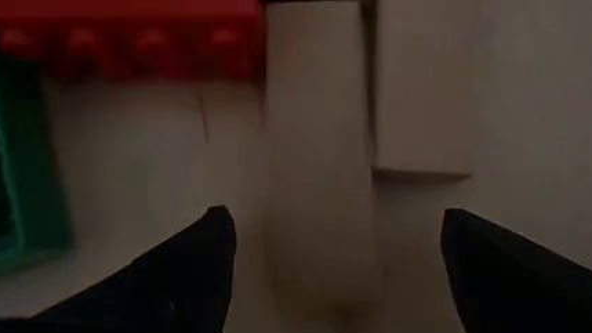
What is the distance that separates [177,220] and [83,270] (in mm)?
28

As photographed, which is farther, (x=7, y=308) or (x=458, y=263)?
(x=7, y=308)

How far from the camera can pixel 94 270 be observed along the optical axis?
12.0cm

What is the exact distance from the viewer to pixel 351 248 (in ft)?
0.355

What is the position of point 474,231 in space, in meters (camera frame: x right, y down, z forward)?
(0.036, 0.013, 0.091)

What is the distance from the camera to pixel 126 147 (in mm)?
125

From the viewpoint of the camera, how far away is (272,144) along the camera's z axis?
11.2cm

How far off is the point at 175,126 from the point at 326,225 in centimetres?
5.1

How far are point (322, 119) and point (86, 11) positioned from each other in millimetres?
59

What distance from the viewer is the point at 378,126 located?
0.109 m

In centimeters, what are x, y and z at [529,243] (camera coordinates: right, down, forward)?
(4.4, 1.5, 8.4)

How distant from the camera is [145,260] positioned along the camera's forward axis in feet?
0.251

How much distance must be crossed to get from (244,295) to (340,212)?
34 mm

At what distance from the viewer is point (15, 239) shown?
0.104 m

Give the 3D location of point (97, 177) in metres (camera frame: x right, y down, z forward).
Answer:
(-0.055, 0.003, 0.124)

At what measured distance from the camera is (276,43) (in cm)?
11.5

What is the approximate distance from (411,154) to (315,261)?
3.5cm

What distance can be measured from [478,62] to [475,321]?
0.072m

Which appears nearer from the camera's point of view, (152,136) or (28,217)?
(28,217)

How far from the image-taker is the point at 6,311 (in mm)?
119

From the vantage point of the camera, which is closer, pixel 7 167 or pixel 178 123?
pixel 7 167
